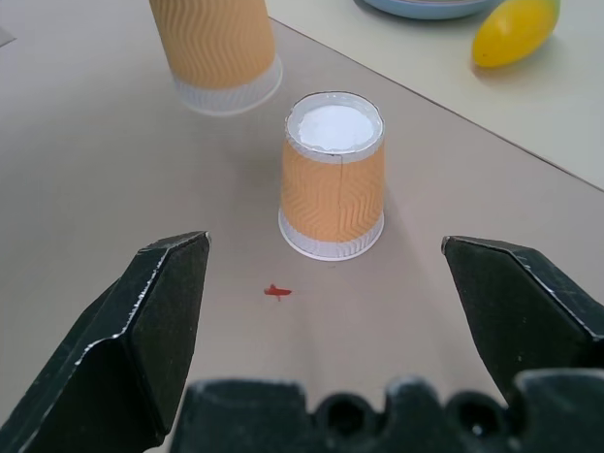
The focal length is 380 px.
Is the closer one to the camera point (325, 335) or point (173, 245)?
point (173, 245)

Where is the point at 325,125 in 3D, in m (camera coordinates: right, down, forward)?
(0.012, -0.054, 0.206)

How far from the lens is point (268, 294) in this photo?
0.238m

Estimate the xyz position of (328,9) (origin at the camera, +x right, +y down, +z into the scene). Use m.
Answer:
(0.032, -0.263, 0.460)

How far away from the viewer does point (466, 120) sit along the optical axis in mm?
332

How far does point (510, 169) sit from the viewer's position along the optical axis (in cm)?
29.6

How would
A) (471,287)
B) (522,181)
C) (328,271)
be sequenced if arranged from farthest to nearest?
(522,181) → (328,271) → (471,287)

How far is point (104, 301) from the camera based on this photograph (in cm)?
6.3

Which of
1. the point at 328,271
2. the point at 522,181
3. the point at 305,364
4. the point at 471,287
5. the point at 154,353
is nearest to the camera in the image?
the point at 154,353

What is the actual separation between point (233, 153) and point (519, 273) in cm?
26.6

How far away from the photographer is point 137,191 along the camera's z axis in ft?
0.952

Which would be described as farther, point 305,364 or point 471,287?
point 305,364

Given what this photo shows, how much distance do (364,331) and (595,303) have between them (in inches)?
6.57

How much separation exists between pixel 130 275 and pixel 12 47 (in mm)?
509

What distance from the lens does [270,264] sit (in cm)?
25.1

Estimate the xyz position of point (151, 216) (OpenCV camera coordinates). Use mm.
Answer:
(-108, -7, 275)

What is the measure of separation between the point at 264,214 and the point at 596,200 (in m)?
0.240

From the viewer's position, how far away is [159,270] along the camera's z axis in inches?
2.72

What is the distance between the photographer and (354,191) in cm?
21.2

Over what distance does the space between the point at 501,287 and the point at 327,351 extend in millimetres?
153

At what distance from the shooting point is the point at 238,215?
274mm

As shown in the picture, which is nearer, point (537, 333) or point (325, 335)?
point (537, 333)

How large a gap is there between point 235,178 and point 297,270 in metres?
0.093
